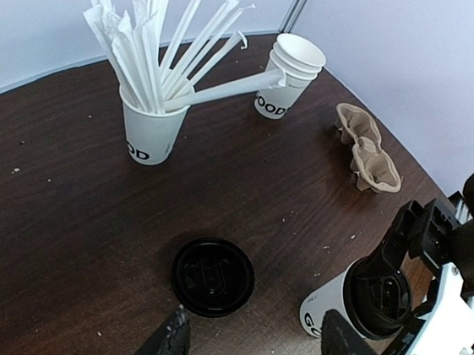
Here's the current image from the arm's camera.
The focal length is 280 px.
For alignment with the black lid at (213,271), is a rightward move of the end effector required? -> No
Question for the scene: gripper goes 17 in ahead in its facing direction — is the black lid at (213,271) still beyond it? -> No
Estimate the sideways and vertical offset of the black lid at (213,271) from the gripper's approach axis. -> Left: 1.9 in, then down: 5.4 in
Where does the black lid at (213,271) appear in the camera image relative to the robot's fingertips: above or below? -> Above
